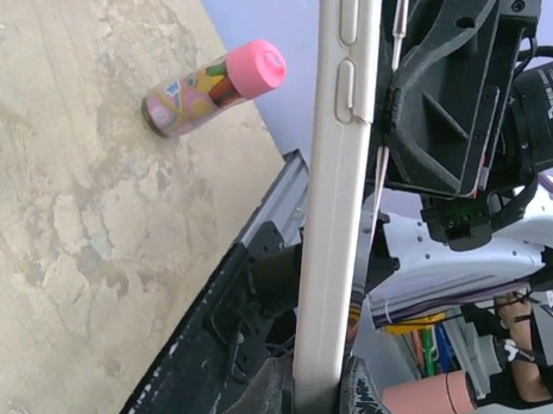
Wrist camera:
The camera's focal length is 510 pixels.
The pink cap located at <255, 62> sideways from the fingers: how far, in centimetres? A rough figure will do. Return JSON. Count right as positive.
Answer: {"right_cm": -7}
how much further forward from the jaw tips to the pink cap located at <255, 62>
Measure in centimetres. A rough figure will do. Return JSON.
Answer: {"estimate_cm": 33}
